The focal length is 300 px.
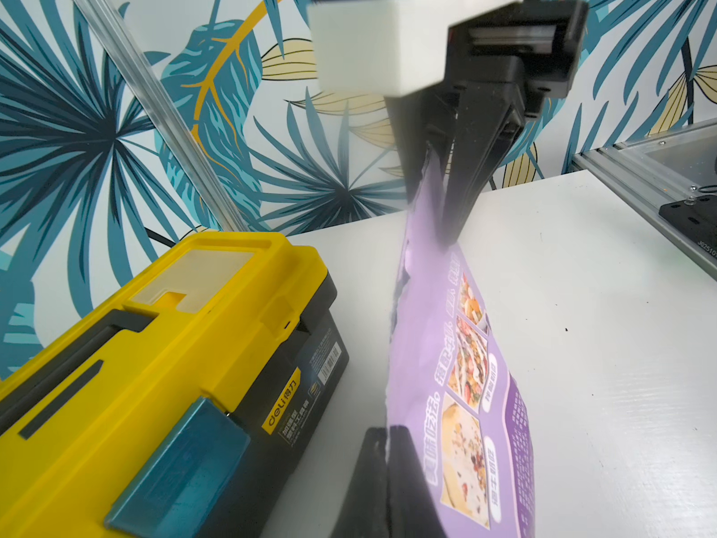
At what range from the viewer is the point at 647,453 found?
0.220 m

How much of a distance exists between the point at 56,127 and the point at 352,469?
0.550 meters

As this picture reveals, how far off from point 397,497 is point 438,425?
0.055 m

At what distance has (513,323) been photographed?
0.345 metres

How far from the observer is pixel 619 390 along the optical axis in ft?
0.842

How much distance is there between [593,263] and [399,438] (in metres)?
0.416

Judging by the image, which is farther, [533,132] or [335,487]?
[533,132]

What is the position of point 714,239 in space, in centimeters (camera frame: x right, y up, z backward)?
(42.5, 3.3, -32.0)

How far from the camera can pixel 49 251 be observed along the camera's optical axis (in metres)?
0.400

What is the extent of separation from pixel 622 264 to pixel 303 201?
57.7 cm

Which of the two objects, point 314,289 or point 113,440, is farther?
point 314,289

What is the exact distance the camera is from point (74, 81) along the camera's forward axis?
46.9cm

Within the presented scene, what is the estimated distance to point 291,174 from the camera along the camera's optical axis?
64.4 centimetres

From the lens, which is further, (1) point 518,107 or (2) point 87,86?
(2) point 87,86

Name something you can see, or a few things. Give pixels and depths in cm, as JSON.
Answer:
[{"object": "pouch", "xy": [464, 373], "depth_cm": 14.5}, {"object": "yellow-and-black toolbox", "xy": [142, 363], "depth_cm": 20.9}]

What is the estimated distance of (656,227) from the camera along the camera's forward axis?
38.3 cm

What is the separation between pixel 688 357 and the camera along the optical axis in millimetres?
256

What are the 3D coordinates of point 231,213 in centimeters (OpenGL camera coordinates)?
(-27.7, 11.6, -69.5)
